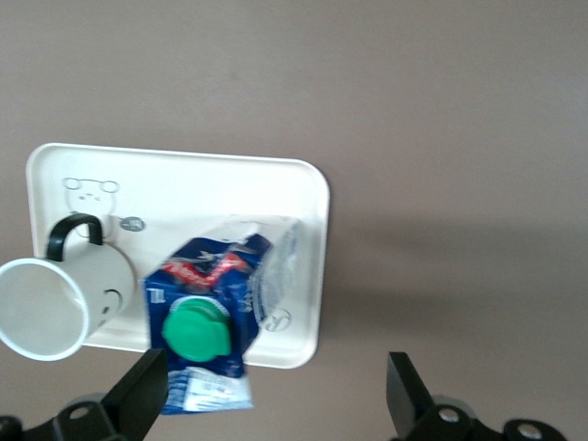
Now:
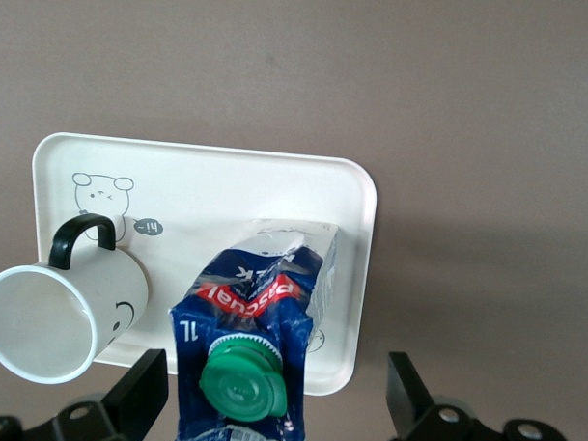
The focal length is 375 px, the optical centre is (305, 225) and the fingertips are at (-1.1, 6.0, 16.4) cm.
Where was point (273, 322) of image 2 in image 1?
[219, 287]
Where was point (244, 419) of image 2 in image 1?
[199, 359]
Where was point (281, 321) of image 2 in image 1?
[225, 286]
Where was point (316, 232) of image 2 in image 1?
[272, 222]
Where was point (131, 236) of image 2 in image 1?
[118, 233]
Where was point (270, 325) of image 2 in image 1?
[217, 289]
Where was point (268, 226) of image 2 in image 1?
[233, 219]
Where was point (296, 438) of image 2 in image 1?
[237, 373]
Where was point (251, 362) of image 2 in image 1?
[203, 316]
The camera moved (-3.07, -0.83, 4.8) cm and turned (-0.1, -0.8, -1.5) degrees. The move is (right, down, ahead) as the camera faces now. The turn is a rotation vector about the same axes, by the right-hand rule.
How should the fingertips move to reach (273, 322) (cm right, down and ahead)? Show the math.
Same point in image 1: (219, 287)
Lens distortion: small
Corrected for the turn = (219, 287) rotated by (0.1, 0.8, 1.5) degrees = (223, 284)
Disparity in x = 223 − 273 = -50 px
Pixels from centre = 223 − 305 = -82 px
Depth = (focal length × move right − pixels from centre × move ahead) ÷ disparity = (375 × (-3.07) − (-82) × 4.8) ÷ (-50) = (-1151.25 − (-393.6)) ÷ (-50) = -757.65 ÷ (-50) = 15.2 cm
Right of the camera = (x − centre x) × depth ÷ focal length = (273 − 305) × 15.2 ÷ 375 = -1.3 cm
Down from the camera = (y − centre y) × depth ÷ focal length = (322 − 225) × 15.2 ÷ 375 = 3.9 cm
From the fingertips = (right, down, depth) − fingertips = (-1.3, 3.9, 15.2) − (-1.1, 6.0, 16.4) = (-0.2, -2.1, -1.2) cm
Is that point where the fingertips would close? no
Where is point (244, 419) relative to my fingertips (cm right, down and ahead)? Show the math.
Same point in image 1: (199, 359)
Lens distortion: small
Corrected for the turn = (199, 359) rotated by (0.1, 0.8, 1.5) degrees = (201, 355)
Disparity in y = 355 − 419 = -64 px
Pixels from centre = 355 − 225 = 130 px
Depth = (focal length × move down − pixels from centre × move ahead) ÷ disparity = (375 × (-0.83) − 130 × 4.8) ÷ (-64) = (-311.25 − 624) ÷ (-64) = -935.25 ÷ (-64) = 14.6 cm
Right of the camera = (x − centre x) × depth ÷ focal length = (244 − 305) × 14.6 ÷ 375 = -2.4 cm
Down from the camera = (y − centre y) × depth ÷ focal length = (419 − 225) × 14.6 ÷ 375 = 7.6 cm
From the fingertips = (right, down, depth) − fingertips = (-2.4, 7.6, 14.6) − (-1.1, 6.0, 16.4) = (-1.3, 1.6, -1.8) cm
Is that point where the fingertips would close? maybe
